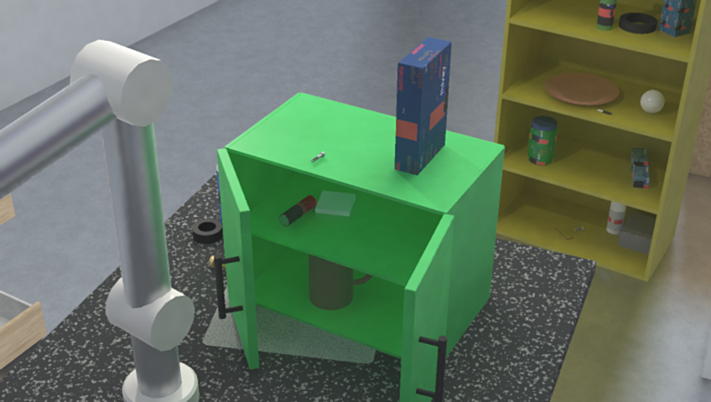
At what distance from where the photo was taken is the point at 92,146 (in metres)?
3.944

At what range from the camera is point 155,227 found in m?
1.228

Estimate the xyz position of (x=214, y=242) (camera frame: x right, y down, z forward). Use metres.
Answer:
(-0.248, 0.073, 1.740)

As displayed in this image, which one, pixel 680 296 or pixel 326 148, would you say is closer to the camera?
pixel 326 148

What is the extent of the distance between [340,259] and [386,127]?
21.6 cm

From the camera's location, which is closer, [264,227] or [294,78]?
[264,227]

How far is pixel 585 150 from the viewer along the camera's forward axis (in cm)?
340.0

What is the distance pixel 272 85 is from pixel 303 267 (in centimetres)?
283.5

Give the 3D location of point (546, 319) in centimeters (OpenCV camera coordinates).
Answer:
(30.2, 18.8, 157.0)

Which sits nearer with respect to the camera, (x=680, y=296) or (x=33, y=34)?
(x=680, y=296)

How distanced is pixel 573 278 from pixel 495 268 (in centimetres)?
13.0

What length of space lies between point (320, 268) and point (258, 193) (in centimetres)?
15.8

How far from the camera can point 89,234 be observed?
342.9 cm

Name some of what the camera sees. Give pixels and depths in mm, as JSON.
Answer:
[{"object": "tile", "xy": [335, 203], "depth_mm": 1571}, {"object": "battery", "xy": [298, 210], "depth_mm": 1534}]

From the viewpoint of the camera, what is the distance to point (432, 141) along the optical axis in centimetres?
141.0

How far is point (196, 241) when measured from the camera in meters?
1.742

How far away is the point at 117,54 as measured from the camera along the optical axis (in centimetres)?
111.5

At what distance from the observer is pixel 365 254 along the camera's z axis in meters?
1.469
